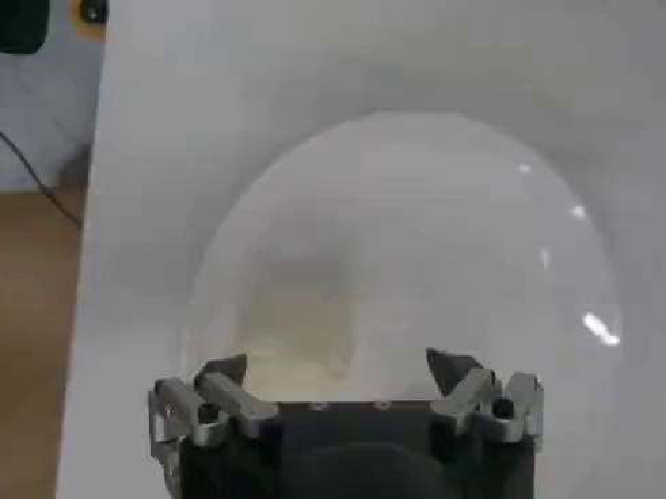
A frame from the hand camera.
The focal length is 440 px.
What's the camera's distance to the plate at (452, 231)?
About 32.1 centimetres.
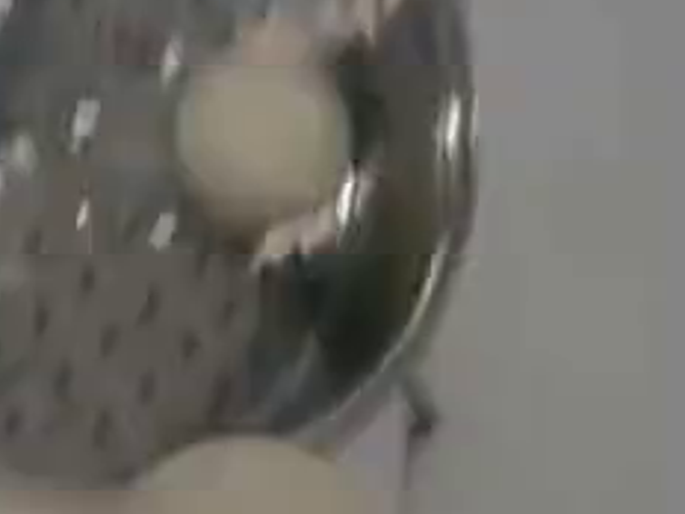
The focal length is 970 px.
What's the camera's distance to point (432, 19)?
About 39.5 centimetres.
